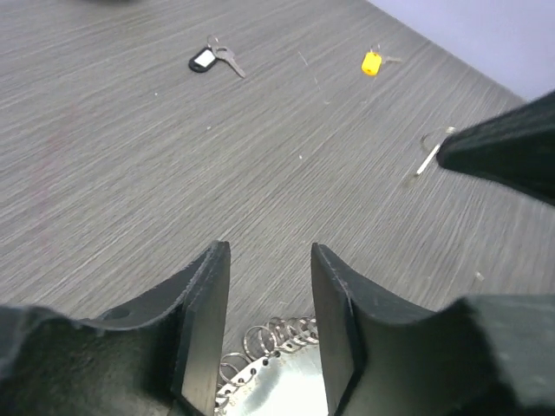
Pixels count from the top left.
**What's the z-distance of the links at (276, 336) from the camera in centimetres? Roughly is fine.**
23 cm

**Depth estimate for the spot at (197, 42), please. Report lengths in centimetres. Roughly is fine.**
39 cm

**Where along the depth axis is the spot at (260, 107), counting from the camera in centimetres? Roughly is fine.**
35 cm

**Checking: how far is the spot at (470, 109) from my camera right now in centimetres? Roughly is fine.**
45 cm

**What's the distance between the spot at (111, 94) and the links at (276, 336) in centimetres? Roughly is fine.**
26 cm

